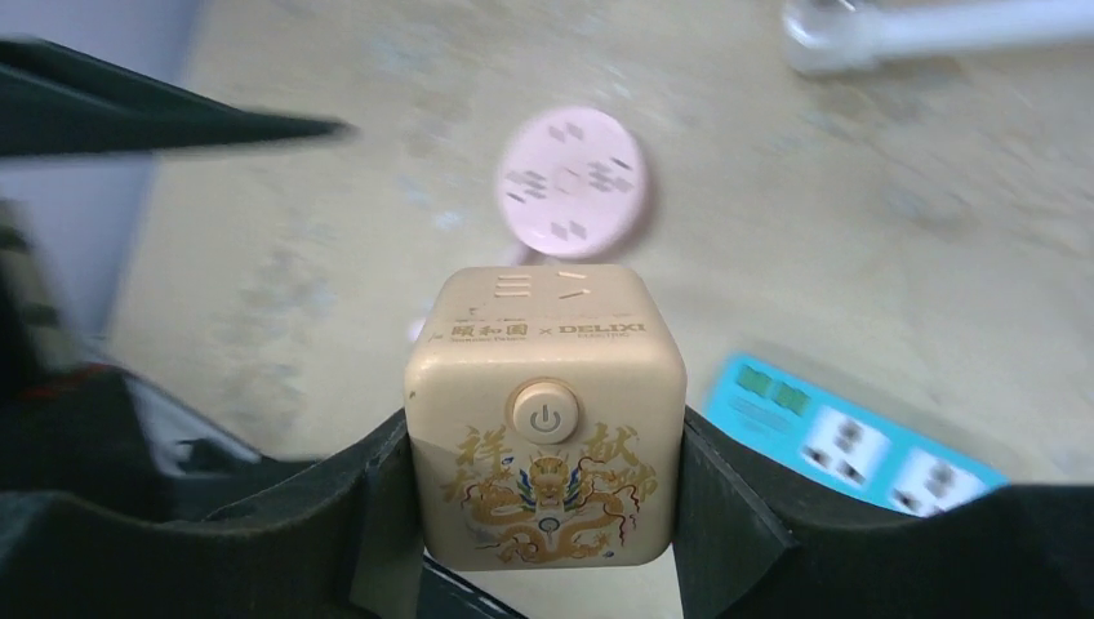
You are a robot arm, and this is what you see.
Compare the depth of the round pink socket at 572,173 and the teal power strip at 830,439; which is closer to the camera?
The teal power strip.
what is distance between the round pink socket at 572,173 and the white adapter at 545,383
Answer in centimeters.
28.7 cm.
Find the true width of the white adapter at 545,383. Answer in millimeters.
54 mm.
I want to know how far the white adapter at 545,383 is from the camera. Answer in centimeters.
10.4 cm.
